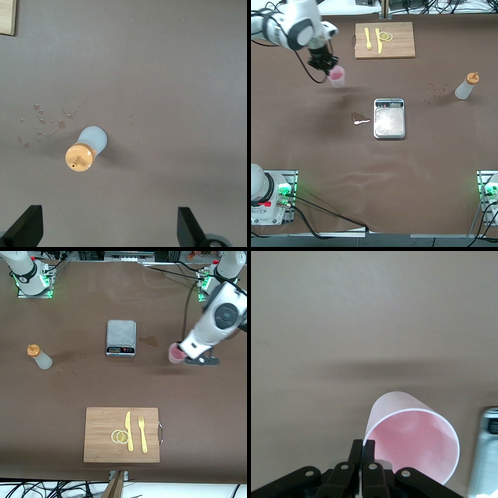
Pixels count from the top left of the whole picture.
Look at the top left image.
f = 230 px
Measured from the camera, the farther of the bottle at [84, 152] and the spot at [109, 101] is the spot at [109, 101].
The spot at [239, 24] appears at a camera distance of 21 in.
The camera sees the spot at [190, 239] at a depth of 5 in.
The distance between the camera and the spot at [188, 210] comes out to 5 in.
